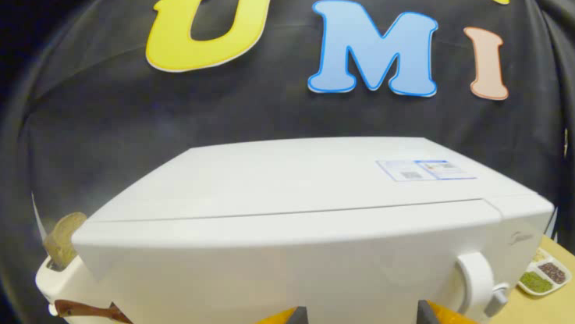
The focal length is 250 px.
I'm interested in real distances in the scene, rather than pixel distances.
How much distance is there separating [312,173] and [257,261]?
124mm

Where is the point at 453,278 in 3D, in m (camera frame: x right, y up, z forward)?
(0.133, -0.108, 0.149)

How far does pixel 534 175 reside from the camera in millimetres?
613

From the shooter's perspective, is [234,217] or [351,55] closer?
[234,217]

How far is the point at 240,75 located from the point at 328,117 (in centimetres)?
25.9

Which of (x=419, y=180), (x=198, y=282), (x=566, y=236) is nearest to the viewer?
(x=198, y=282)

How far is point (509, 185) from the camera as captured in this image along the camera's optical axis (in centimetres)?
18.0

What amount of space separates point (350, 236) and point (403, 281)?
6.7cm

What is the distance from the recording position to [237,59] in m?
0.568

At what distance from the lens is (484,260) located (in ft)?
0.438

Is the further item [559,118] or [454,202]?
[559,118]

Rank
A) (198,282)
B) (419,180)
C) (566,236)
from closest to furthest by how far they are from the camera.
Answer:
(198,282)
(419,180)
(566,236)

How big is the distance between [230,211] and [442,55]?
770mm

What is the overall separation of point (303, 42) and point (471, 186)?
0.569 m

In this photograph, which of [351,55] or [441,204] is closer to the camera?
[441,204]

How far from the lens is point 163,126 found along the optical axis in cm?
56.5

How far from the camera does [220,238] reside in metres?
0.147

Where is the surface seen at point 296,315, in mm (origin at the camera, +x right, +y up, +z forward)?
(-1, -103, 125)

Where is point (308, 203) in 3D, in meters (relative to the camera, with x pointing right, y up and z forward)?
(0.015, -0.034, 0.181)

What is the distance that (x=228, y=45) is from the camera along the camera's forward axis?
544 mm

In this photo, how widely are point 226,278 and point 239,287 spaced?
12 mm

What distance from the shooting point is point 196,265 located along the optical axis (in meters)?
0.150

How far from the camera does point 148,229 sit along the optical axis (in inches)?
6.25
